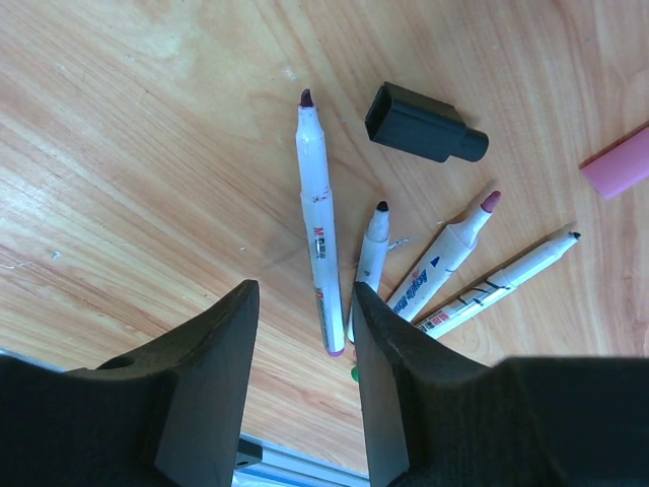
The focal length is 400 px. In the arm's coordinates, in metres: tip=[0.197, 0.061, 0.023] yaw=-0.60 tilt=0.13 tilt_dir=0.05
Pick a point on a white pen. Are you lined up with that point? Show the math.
White pen: at (316, 195)
Spot straight below the gripper: (302, 268)
Offset right in the picture: about 0.005 m
Offset up in the picture: about 0.044 m
Picture right, in the arm's axes = (cos(yaw), sin(yaw)) = (cos(-0.60), sin(-0.60)) = (0.825, -0.565)
Picture up, in the arm's axes = (-sin(yaw), cos(yaw)) = (0.565, 0.825)
Move = offset right * picture right + offset up * picture up = 0.005 * (0.825, -0.565) + 0.044 * (0.565, 0.825) = (0.029, 0.033) m
Target = tip + move = (0.197, 0.061) + (0.029, 0.033) = (0.226, 0.094) m
Length of the move = sqrt(0.029^2 + 0.033^2) = 0.044 m
Lined up (within 0.02 m)? 0.044 >= 0.02, so no
